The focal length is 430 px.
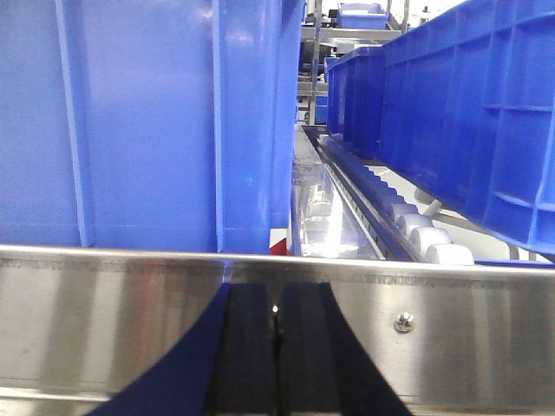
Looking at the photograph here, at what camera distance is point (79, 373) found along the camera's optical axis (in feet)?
0.715

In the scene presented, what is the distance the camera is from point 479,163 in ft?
0.966

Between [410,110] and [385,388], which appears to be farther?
[410,110]

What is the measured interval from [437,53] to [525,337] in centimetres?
25.6

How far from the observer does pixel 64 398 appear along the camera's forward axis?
238 mm

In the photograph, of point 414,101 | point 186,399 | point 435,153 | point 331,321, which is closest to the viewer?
point 186,399

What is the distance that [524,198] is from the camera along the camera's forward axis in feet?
0.829

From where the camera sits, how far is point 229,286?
10.5 centimetres

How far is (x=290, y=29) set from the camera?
0.224 m

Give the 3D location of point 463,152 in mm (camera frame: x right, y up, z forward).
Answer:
(144, 27, 318)

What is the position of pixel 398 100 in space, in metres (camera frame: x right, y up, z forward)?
(0.154, 0.105, 0.508)

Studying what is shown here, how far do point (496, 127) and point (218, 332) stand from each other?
258 millimetres

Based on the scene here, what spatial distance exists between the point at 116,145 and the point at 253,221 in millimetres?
77

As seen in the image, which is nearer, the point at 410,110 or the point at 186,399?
the point at 186,399

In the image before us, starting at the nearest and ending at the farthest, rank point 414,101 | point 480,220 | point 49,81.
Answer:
point 49,81, point 480,220, point 414,101

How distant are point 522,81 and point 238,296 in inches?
9.15

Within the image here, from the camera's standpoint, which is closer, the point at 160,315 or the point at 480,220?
the point at 160,315

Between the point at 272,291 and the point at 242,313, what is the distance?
0.132m

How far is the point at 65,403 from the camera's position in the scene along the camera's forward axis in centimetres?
24.0

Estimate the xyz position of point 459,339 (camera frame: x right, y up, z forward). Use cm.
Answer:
(8.8, -6.9, 19.9)

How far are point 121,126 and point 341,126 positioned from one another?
591 millimetres

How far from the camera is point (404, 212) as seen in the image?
0.298 metres

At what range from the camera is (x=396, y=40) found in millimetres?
518
